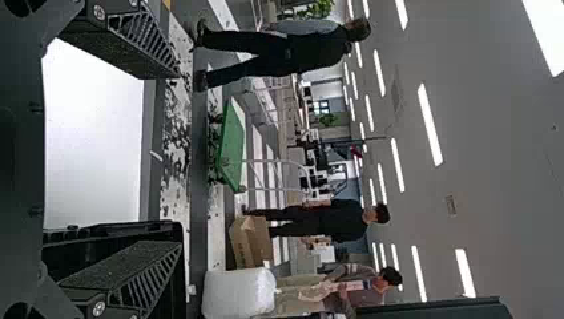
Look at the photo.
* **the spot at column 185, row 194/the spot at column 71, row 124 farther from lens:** The spot at column 185, row 194
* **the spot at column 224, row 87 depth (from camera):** 3.48 metres
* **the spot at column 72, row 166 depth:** 0.43 metres
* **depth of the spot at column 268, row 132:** 5.88 metres
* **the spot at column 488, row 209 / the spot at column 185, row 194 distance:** 3.02 metres
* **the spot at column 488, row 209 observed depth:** 3.01 metres
